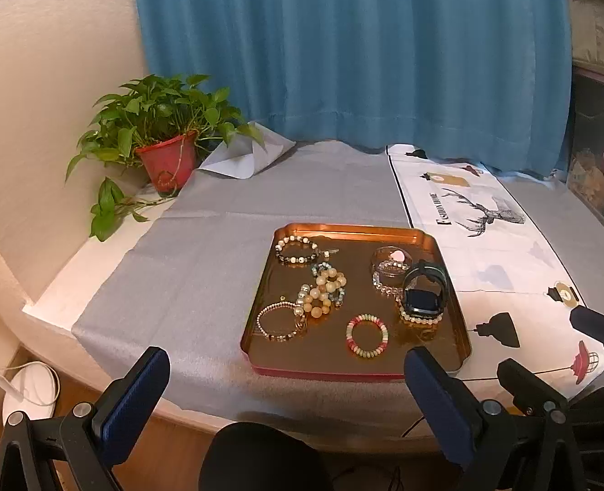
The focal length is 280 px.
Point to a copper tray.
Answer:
(380, 232)

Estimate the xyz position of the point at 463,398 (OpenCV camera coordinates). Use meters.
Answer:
(0.051, 0.046, 0.067)

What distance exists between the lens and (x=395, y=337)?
0.944 feet

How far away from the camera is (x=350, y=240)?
43.5 centimetres

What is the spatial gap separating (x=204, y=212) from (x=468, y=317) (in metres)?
0.497

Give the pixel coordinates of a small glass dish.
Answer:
(391, 260)

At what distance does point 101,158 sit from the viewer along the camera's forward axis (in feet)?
1.453

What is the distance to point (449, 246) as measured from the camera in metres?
0.411

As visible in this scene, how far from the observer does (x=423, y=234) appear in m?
0.416

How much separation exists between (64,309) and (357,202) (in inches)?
22.74

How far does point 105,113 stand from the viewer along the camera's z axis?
42.0cm

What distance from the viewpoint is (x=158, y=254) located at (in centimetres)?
43.9

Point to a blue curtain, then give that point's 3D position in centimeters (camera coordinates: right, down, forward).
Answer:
(352,49), at (13.7, -50.8, 58.7)

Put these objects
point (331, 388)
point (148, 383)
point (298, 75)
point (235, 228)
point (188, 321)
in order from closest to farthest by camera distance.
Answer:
point (148, 383), point (331, 388), point (188, 321), point (235, 228), point (298, 75)

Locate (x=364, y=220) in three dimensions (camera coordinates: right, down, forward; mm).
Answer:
(109, -44, 477)

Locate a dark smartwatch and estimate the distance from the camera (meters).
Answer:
(423, 292), 0.311 meters

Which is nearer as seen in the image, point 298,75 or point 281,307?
point 281,307

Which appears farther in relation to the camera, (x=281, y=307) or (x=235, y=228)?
(x=235, y=228)

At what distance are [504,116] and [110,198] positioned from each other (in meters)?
1.002

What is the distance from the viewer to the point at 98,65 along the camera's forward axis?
439 mm

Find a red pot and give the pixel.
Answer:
(166, 165)

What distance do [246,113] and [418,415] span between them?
2.481 ft
